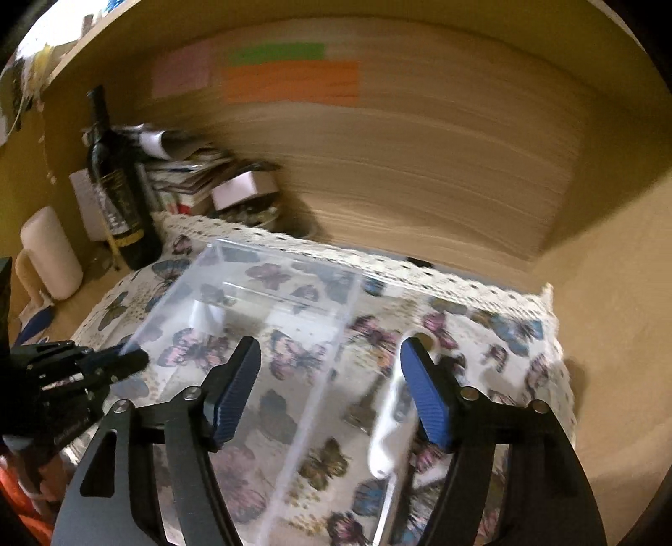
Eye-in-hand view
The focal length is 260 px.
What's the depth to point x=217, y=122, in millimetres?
333 millimetres
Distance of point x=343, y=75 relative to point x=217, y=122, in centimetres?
21.3 centimetres
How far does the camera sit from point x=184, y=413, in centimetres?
6.2 centimetres
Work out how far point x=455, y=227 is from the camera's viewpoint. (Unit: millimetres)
342 millimetres
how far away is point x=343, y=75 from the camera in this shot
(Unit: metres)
0.252 metres
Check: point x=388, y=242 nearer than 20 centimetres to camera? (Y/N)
N
